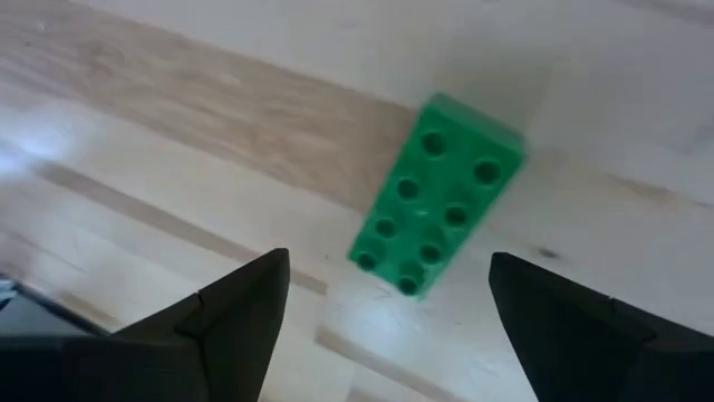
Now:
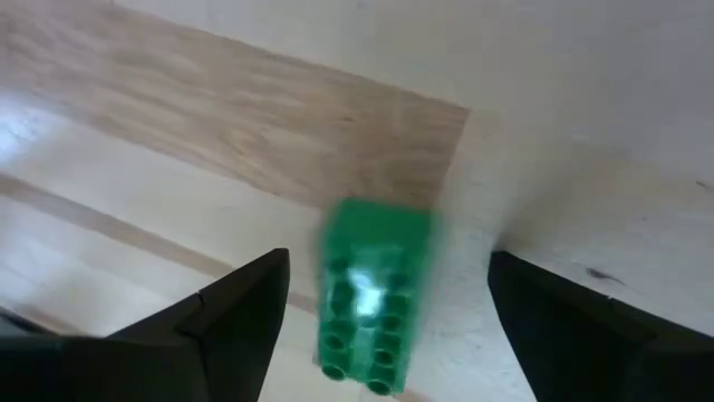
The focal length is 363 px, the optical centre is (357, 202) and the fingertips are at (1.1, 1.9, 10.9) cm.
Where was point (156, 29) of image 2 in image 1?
[212, 55]
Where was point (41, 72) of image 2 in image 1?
[116, 85]
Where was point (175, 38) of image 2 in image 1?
[226, 62]
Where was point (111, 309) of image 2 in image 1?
[139, 293]
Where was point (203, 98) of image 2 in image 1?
[241, 108]
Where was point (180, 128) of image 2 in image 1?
[219, 131]
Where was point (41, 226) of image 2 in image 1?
[90, 214]
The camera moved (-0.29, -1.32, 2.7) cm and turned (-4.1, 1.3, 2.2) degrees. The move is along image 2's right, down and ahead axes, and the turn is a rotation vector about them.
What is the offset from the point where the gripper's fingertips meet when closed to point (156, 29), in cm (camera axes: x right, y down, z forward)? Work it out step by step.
Match in image 1: (212, 55)
Lens distortion: small
Corrected for the turn = (212, 55) rotated by (4.1, -1.3, -2.2) degrees = (191, 28)
Shift in x = 191 - 156 = 35 px
Pixels from centre = 191 - 357 = -166 px
Depth = (focal length * move right - pixels from centre * move ahead) / shift = (363 * (-0.29) - (-166) * 2.7) / 35 = (-105.27 - (-448.2)) / 35 = 342.93 / 35 = 9.8 cm
Right of the camera = (x - centre x) * depth / focal length = (156 - 357) * 9.8 / 363 = -5.4 cm
Down from the camera = (y - centre y) * depth / focal length = (29 - 202) * 9.8 / 363 = -4.7 cm
Offset = (right, down, depth) - fingertips = (-5.4, -4.7, 9.8) - (1.1, 1.9, 10.9) = (-6.5, -6.6, -1.1) cm
Between the fingers? no
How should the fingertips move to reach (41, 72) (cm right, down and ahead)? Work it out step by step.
Match in image 1: (116, 85)
Lens distortion: small
Corrected for the turn = (116, 85) rotated by (4.1, -1.3, -2.2) degrees = (93, 63)
Shift in x = 93 - 41 = 52 px
Pixels from centre = 93 - 357 = -264 px
Depth = (focal length * move right - pixels from centre * move ahead) / shift = (363 * (-0.29) - (-264) * 2.7) / 52 = (-105.27 - (-712.8)) / 52 = 607.53 / 52 = 11.7 cm
Right of the camera ~ -10.3 cm
Down from the camera ~ -4.3 cm
Offset = (right, down, depth) - fingertips = (-10.3, -4.3, 11.7) - (1.1, 1.9, 10.9) = (-11.4, -6.2, 0.8) cm
Between the fingers? no
